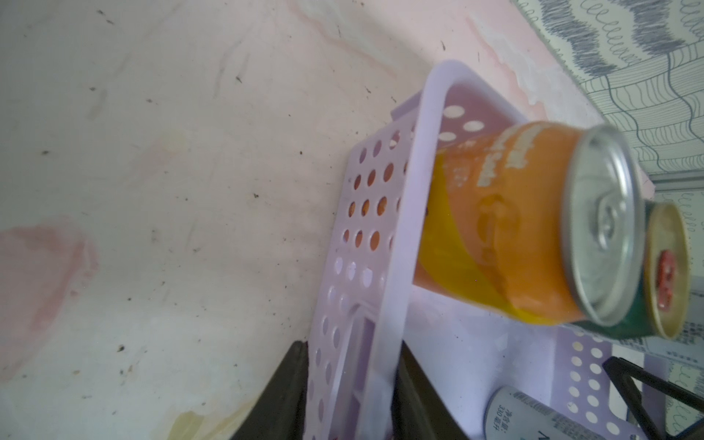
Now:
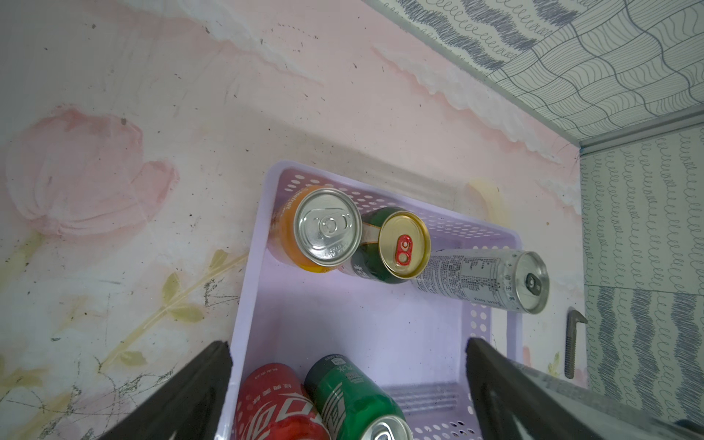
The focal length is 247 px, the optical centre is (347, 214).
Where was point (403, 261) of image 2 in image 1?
moved
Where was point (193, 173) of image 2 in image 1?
[133, 250]
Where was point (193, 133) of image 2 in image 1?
[138, 156]
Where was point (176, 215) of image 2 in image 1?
[84, 354]
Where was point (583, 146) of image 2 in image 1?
[653, 182]
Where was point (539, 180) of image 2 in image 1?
hidden
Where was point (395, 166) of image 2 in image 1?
hidden
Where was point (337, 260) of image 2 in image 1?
moved
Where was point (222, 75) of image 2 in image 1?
[214, 29]
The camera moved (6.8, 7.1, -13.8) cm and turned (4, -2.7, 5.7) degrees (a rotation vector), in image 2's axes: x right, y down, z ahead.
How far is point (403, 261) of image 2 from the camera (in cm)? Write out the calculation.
In image 1: it moved, so can't triangulate
Estimated depth ≈ 21.1 cm
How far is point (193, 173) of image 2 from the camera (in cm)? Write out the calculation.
In image 1: (133, 250)
Lens distortion: small
Corrected for the turn = (133, 250) rotated by (-4, 2.7, -5.7) degrees = (155, 286)
Shift in y = 286 − 173 = 113 px
Pixels from centre = 286 − 214 = 72 px
Depth = (focal length × move down − pixels from centre × move ahead) ÷ shift = (247 × 7.1 − 72 × (-13.8)) ÷ 113 = (1753.7 − (-993.6)) ÷ 113 = 2747.3 ÷ 113 = 24.3 cm
